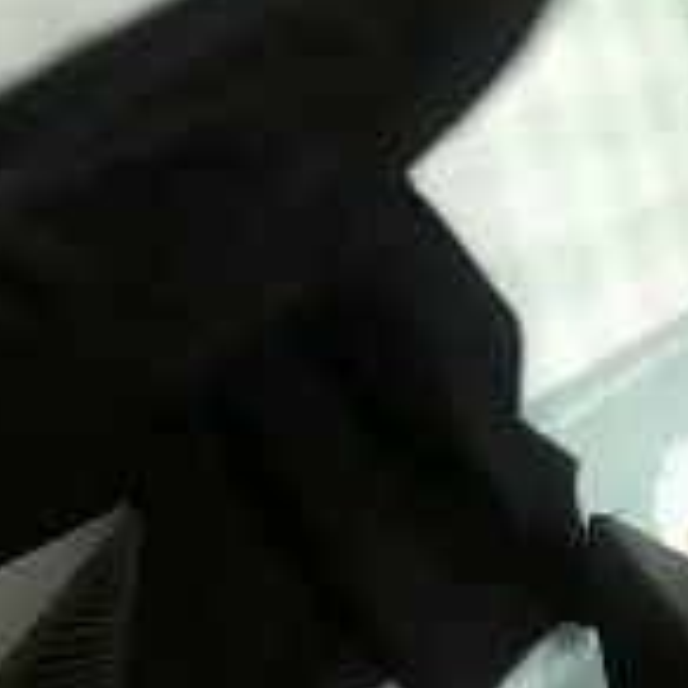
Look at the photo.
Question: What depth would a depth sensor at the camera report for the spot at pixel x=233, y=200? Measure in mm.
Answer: 461 millimetres

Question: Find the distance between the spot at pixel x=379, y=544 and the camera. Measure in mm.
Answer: 475 millimetres

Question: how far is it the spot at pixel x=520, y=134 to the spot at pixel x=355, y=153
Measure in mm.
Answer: 146 millimetres

